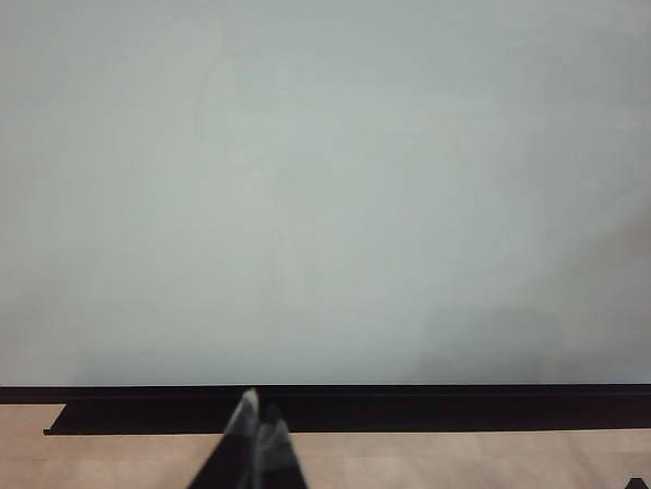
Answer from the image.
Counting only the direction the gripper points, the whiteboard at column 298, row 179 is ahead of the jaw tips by 250 mm.
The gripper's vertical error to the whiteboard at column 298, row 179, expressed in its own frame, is 60 mm down.
